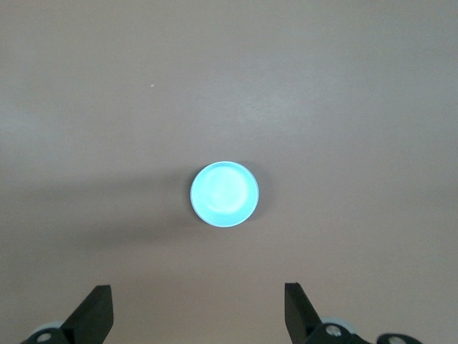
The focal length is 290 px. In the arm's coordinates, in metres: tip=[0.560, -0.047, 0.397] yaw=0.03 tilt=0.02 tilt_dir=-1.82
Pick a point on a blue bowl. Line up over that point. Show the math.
Blue bowl: at (225, 187)
Spot straight below the gripper: (211, 185)
Error right in the picture ≈ 0.026 m
Error up in the picture ≈ -0.004 m
Picture right, in the arm's axes = (cos(yaw), sin(yaw)) = (cos(0.03), sin(0.03)) = (1.000, 0.030)
Picture up, in the arm's axes = (-sin(yaw), cos(yaw)) = (-0.030, 1.000)
Move = error right × picture right + error up × picture up = 0.026 × (1.000, 0.030) + (-0.004) × (-0.030, 1.000) = (0.026, -0.003) m
Target = tip + move = (0.560, -0.047) + (0.026, -0.003) = (0.586, -0.050) m
Distance to move = √(0.026² + (-0.003)²) = 0.026 m
Lined up to begin with (within 0.02 m)? 0.026 ≥ 0.02, so no
